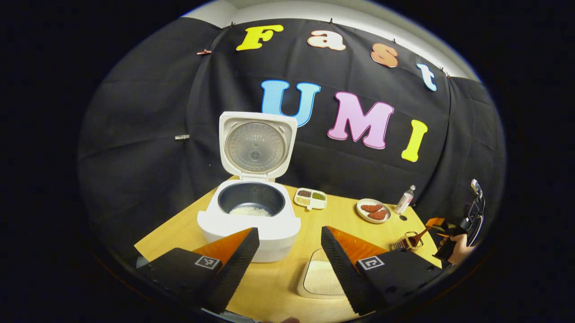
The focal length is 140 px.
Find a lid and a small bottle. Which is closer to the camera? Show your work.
Lid: pixel (256, 133), depth ≈ 43.4 cm
Small bottle: pixel (408, 195), depth ≈ 53.7 cm
Depths: 43.4 < 53.7
Closer to the camera: lid
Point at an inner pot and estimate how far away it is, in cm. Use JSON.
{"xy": [252, 194], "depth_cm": 51.7}
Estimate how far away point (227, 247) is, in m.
0.09
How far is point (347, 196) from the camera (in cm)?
82.7
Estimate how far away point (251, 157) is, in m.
0.48
